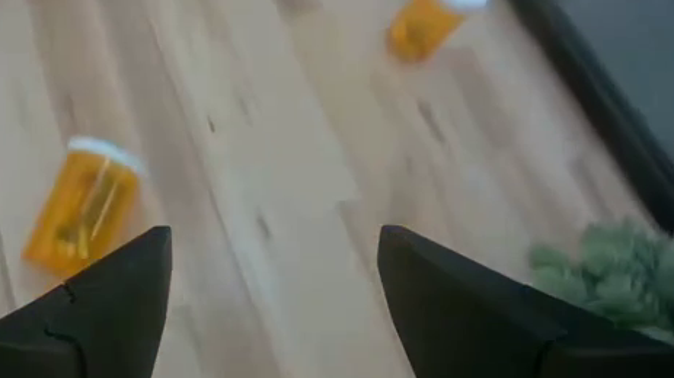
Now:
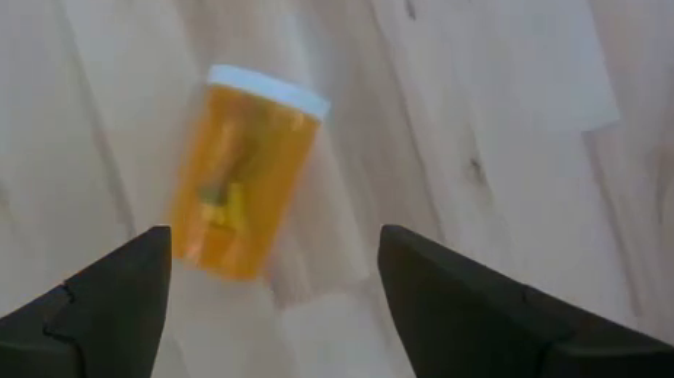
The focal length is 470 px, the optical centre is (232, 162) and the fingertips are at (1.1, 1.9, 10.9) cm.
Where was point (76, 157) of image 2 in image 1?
out of view
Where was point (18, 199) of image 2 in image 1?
out of view
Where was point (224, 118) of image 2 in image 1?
[77, 173]
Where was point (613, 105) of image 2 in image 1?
[355, 187]
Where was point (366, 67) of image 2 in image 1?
[182, 159]
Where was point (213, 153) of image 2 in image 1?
[66, 199]
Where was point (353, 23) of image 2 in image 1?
[173, 133]
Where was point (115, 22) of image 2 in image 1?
[12, 126]
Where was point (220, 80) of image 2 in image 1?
[76, 146]
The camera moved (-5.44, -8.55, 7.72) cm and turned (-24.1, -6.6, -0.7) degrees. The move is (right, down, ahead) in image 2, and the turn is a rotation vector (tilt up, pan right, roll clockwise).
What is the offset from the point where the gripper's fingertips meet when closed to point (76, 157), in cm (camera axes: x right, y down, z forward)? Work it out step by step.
In image 1: out of view, so can't triangulate
Estimated depth ≈ 18.8 cm
Right of the camera = (x - centre x) × depth / focal length = (76 - 232) × 18.8 / 470 = -6.2 cm
Down from the camera = (y - centre y) × depth / focal length = (157 - 162) × 18.8 / 470 = -0.2 cm
Offset = (right, down, depth) - fingertips = (-6.2, -0.2, 18.8) - (1.1, 1.9, 10.9) = (-7.3, -2.1, 7.9) cm
Is that point where the fingertips would close? no
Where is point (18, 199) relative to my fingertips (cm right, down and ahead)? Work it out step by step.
In image 1: out of view, so can't triangulate
Estimated depth ≈ 18.7 cm
Right of the camera = (x - centre x) × depth / focal length = (18 - 232) × 18.7 / 470 = -8.5 cm
Down from the camera = (y - centre y) × depth / focal length = (199 - 162) × 18.7 / 470 = 1.5 cm
Offset = (right, down, depth) - fingertips = (-8.5, 1.5, 18.7) - (1.1, 1.9, 10.9) = (-9.6, -0.4, 7.8) cm
Is that point where the fingertips would close? no
